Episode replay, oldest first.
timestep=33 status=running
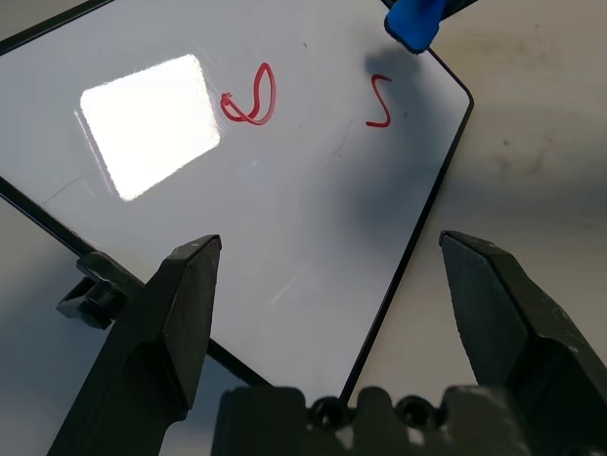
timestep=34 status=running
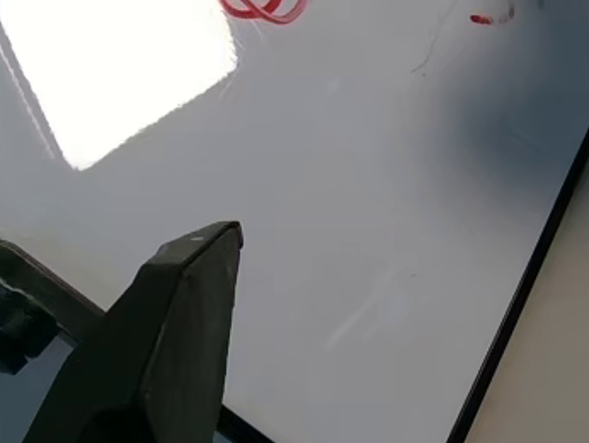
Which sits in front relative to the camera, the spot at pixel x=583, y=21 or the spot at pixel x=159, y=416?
spot at pixel x=159, y=416

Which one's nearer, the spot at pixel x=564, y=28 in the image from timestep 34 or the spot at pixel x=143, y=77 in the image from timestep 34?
spot at pixel x=143, y=77 in the image from timestep 34

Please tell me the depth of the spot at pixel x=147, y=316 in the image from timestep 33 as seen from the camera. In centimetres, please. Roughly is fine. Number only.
8

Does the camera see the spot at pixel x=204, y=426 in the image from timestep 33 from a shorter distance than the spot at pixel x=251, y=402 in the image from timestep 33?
No.

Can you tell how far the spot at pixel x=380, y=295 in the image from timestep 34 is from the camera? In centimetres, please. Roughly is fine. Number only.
20

